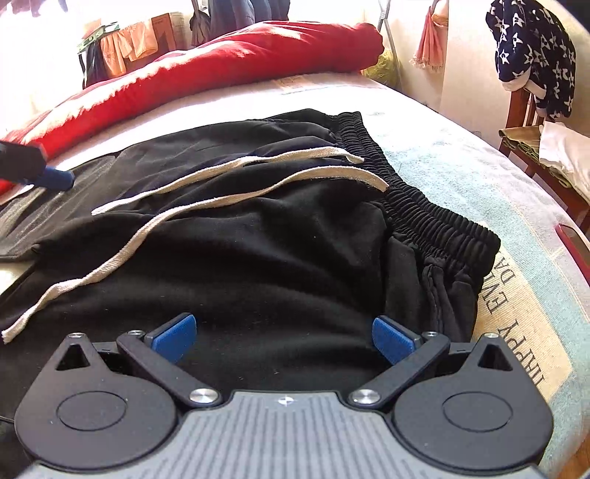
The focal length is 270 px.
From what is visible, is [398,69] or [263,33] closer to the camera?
[263,33]

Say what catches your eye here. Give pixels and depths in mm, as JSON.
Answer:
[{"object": "bed", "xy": [461, 177], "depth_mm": 253}, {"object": "black trousers", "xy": [258, 240], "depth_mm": 186}]

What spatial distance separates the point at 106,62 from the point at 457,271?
1.955 m

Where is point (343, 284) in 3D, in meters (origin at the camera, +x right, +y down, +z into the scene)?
(0.035, 0.020, 0.168)

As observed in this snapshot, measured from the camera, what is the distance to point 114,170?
0.319 meters

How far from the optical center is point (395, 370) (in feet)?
0.216

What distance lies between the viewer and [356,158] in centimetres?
22.5

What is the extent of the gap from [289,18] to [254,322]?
2354 millimetres

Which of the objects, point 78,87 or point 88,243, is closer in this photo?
point 88,243

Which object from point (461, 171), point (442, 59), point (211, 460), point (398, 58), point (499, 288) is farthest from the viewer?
point (398, 58)

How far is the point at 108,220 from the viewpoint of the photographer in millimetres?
202

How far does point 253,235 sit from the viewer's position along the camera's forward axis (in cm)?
18.7

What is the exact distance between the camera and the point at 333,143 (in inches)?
10.18

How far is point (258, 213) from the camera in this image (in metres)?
0.196

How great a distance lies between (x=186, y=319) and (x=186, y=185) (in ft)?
0.599

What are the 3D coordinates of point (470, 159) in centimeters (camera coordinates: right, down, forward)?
(23.7, -12.1, 28.2)

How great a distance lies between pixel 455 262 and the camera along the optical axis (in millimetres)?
146

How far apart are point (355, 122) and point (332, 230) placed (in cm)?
17.2
